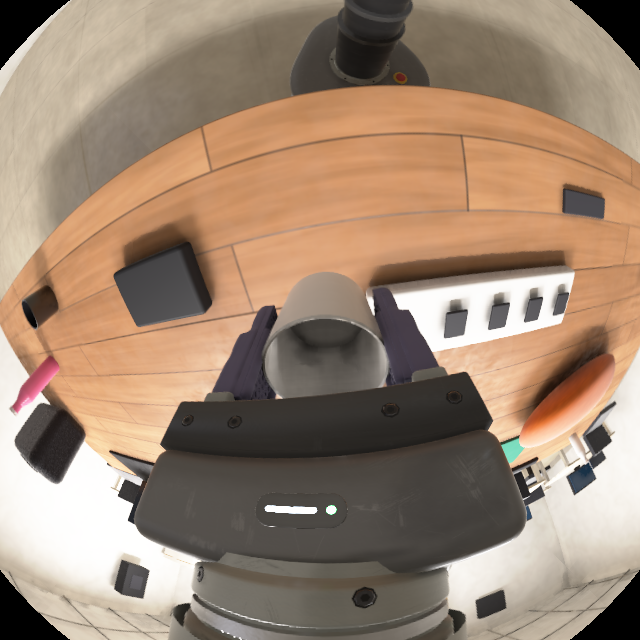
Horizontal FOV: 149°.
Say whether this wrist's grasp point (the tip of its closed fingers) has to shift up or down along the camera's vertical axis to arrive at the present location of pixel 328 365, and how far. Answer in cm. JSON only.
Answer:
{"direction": "down", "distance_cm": 3.1}

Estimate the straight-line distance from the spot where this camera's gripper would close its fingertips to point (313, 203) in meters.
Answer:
0.226

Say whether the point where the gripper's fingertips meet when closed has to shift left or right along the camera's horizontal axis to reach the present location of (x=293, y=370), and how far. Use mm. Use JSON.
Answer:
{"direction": "left", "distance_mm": 19}

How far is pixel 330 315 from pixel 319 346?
7.4 cm

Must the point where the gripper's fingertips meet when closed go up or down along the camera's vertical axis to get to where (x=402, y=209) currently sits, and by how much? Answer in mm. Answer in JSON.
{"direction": "up", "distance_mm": 155}

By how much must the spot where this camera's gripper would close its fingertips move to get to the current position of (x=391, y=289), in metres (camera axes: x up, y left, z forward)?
(0.043, -0.102, 0.198)

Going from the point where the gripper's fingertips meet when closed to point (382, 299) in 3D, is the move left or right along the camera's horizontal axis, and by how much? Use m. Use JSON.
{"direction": "right", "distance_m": 0.030}

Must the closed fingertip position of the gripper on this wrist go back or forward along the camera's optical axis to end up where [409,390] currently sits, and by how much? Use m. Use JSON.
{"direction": "back", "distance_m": 0.092}

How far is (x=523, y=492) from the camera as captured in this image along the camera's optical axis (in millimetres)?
1393

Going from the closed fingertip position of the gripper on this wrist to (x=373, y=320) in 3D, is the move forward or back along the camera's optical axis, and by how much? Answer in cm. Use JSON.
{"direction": "back", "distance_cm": 4.2}

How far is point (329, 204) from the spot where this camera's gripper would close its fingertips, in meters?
0.225

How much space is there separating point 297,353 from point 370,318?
0.061 m

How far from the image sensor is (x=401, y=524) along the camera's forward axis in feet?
0.106

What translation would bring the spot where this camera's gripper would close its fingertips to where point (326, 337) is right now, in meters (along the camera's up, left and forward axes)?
(-0.014, 0.000, 0.009)

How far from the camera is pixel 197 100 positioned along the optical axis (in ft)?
2.287

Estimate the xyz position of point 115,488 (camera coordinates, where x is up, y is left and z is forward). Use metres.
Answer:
(-2.636, 3.199, 2.203)

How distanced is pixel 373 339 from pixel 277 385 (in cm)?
5.8

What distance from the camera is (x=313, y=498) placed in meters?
0.040

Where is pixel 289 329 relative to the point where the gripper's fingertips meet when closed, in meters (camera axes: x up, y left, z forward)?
(-0.009, 0.024, 0.004)

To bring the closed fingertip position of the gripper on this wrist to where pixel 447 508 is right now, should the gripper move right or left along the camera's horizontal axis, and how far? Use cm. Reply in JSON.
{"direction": "right", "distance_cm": 2.0}
